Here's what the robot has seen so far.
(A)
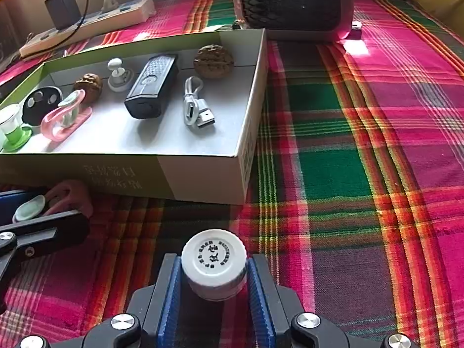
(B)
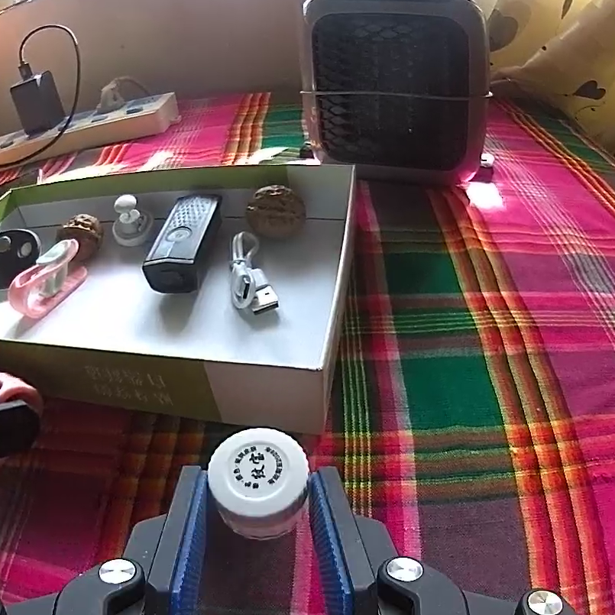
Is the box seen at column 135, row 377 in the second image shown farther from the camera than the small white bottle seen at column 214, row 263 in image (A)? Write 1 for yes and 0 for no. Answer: 1
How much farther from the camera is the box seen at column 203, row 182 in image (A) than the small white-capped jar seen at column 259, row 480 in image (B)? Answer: 2.9cm.
